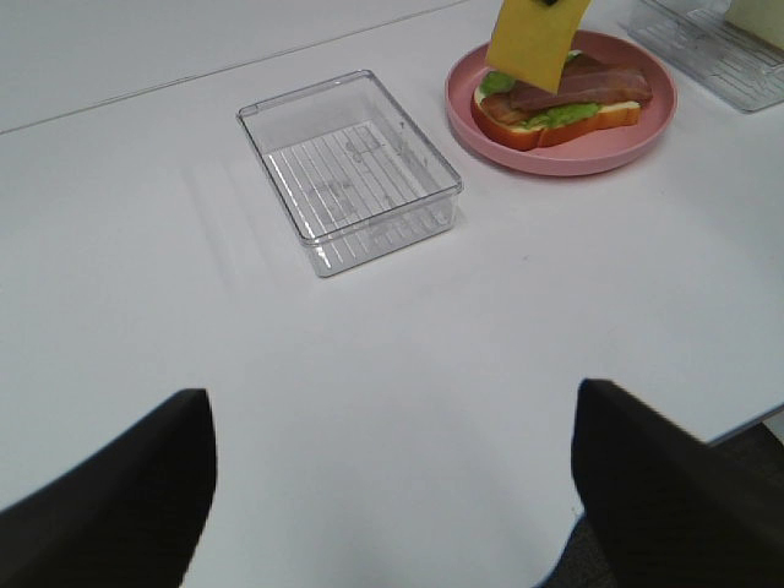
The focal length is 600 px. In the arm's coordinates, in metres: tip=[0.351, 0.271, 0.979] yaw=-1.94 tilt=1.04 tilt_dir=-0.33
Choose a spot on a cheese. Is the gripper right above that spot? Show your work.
Cheese: at (529, 48)
Spot straight below the gripper: below the picture
Gap right in the picture: about 0.110 m
Gap up in the picture: about 0.401 m
Picture right, in the arm's axes = (cos(yaw), sin(yaw)) = (cos(-1.94), sin(-1.94)) = (-0.361, -0.933)
Picture up, in the arm's axes = (-sin(yaw), cos(yaw)) = (0.933, -0.361)
Move = gap right * picture right + gap up * picture up = 0.110 * (-0.361, -0.933) + 0.401 * (0.933, -0.361) = (0.334, -0.247) m
Target = tip + move = (0.351, 0.271) + (0.334, -0.247) = (0.685, 0.024) m
Distance to move = sqrt(0.334^2 + (-0.247)^2) = 0.415 m
Lined up (within 0.02 m)? 0.415 >= 0.02, so no
